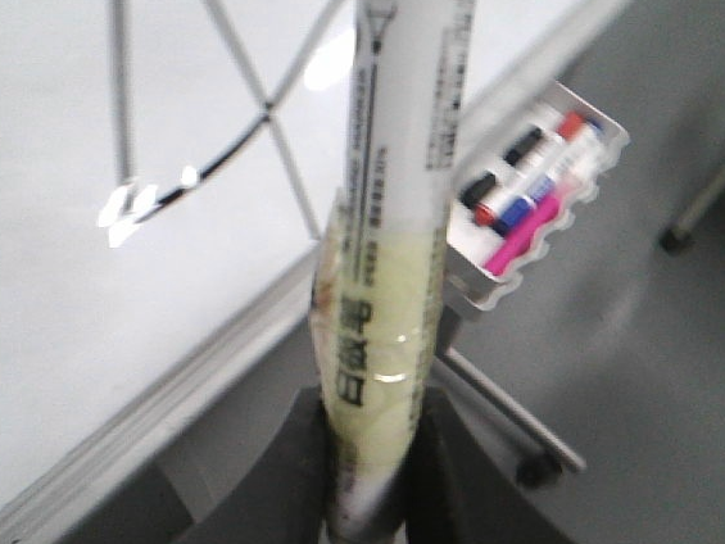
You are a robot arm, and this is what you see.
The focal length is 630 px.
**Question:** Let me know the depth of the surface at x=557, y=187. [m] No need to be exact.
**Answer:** 0.50 m

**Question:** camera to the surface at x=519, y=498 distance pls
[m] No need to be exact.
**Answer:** 0.08 m

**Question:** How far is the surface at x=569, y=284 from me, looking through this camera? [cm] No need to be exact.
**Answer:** 126 cm

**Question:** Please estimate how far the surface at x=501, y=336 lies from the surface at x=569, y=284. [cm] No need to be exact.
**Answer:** 20 cm

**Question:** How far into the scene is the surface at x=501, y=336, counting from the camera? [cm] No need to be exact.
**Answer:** 118 cm

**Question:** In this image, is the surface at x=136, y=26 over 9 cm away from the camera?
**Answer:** yes

